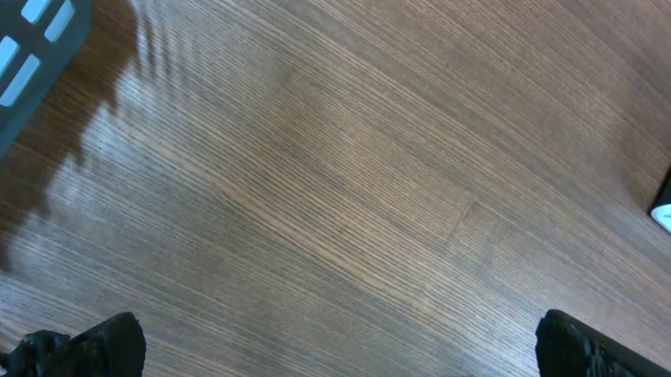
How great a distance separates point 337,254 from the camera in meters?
0.27

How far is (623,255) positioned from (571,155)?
10.3cm

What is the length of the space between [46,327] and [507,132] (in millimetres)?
340

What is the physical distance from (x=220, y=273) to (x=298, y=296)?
5.3 centimetres

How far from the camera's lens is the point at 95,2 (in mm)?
236

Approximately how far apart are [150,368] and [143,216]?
0.307ft

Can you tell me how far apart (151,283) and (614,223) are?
1.213 feet

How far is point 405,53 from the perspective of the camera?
28.5 centimetres

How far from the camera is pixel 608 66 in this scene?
331 millimetres

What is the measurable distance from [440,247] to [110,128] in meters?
0.23

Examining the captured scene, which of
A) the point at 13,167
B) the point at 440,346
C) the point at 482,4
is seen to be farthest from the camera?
the point at 482,4

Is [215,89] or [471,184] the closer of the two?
[215,89]

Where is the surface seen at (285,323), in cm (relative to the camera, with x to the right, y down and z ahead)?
(-3.3, 9.0, 25.5)

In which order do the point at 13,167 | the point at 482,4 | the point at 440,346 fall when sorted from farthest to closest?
the point at 482,4, the point at 440,346, the point at 13,167

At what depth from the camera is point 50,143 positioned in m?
0.23

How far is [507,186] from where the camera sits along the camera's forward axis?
301 mm

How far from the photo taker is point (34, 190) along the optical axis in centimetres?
22.4

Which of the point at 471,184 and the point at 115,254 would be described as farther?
the point at 471,184

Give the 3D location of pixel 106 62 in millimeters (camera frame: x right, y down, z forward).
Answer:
(-139, -77, 236)

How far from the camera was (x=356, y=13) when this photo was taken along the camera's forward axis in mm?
276

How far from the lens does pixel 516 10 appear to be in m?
0.31

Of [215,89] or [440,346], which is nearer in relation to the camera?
[215,89]

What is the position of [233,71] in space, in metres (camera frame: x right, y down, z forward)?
(-0.067, -0.077, 0.254)
